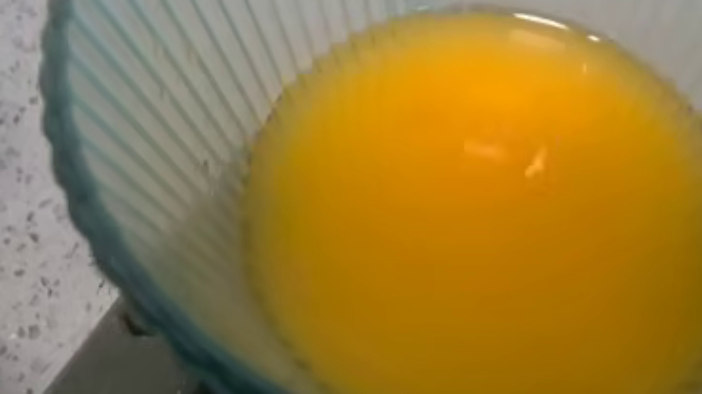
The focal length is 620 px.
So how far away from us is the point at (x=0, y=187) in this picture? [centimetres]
about 22.7 centimetres

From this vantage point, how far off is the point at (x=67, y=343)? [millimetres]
about 196 millimetres

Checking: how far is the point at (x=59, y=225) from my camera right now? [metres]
about 0.217 metres

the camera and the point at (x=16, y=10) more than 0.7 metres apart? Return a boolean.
false

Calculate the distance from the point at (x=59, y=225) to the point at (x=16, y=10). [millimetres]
about 111 millimetres

